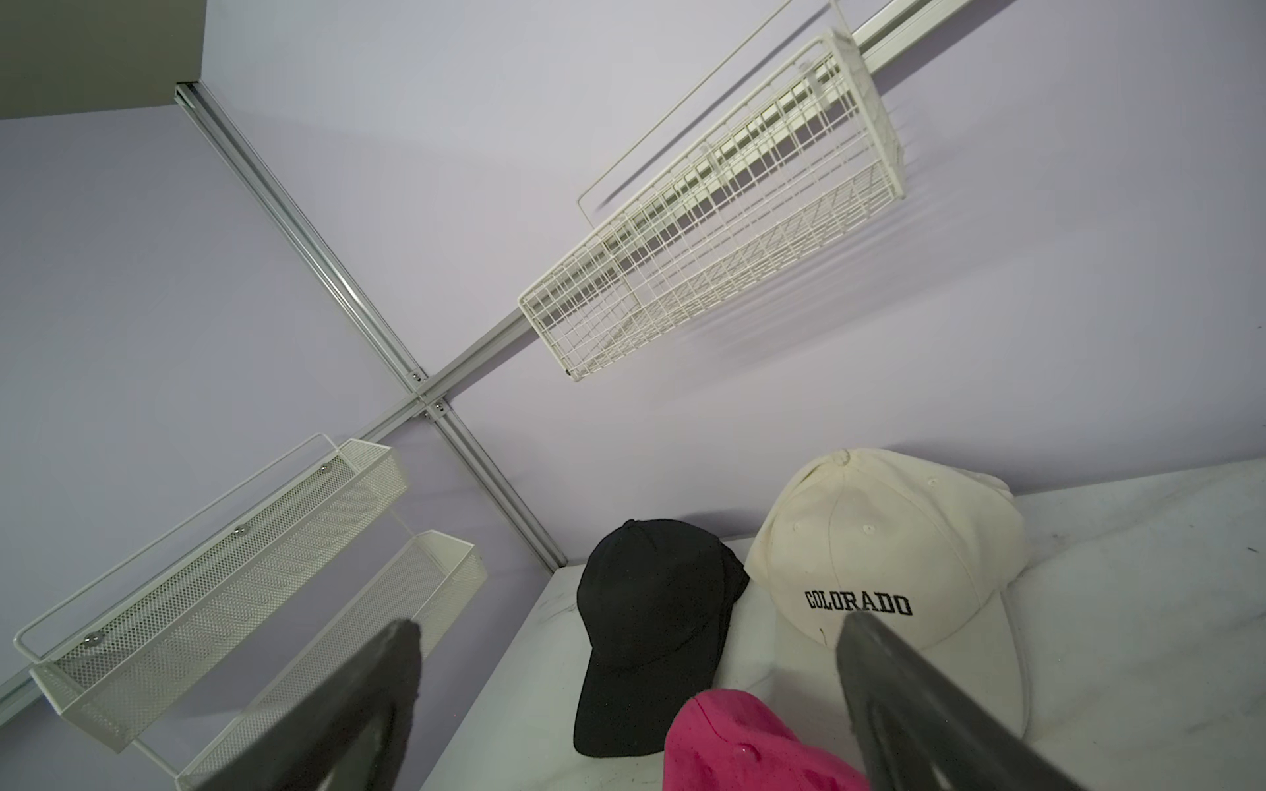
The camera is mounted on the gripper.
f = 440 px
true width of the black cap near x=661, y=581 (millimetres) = 151
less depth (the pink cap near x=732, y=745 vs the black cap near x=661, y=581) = pink cap
